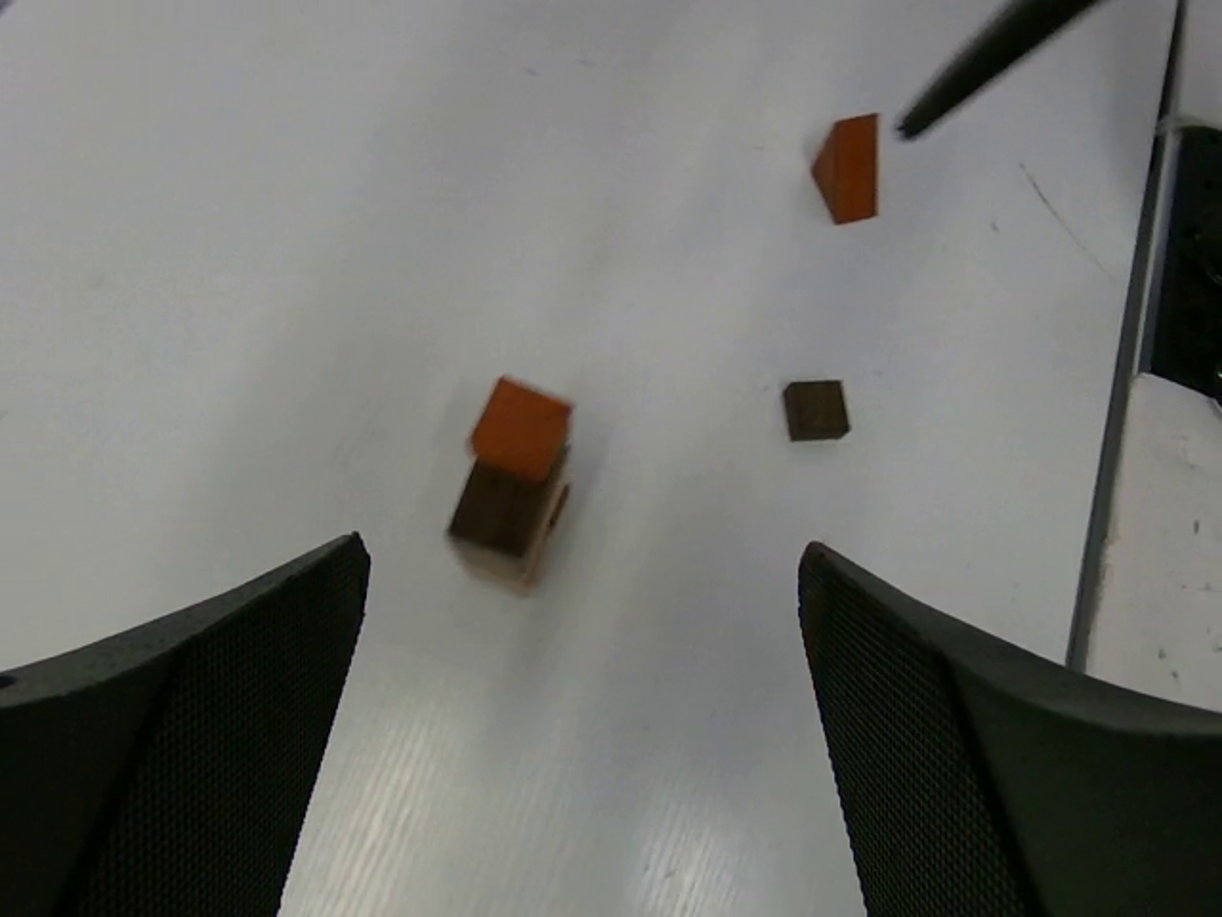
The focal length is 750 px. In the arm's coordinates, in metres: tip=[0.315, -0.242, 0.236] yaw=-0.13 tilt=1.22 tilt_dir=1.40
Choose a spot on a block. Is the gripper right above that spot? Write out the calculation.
Block: pixel (846, 163)
Going straight down, the gripper lands at: (558, 652)
Error right in the picture: about 0.161 m
Error up in the picture: about 0.280 m
Picture right, in the arm's axes = (cos(yaw), sin(yaw)) = (cos(-0.13), sin(-0.13)) = (0.992, -0.130)
Picture up, in the arm's axes = (-sin(yaw), cos(yaw)) = (0.130, 0.992)
Move = error right * picture right + error up * picture up = 0.161 * (0.992, -0.130) + 0.280 * (0.130, 0.992) = (0.196, 0.257) m
Target = tip + move = (0.315, -0.242) + (0.196, 0.257) = (0.511, 0.015) m
Length of the move = sqrt(0.196^2 + 0.257^2) = 0.323 m
Lined up (within 0.02 m)? 0.323 >= 0.02, so no
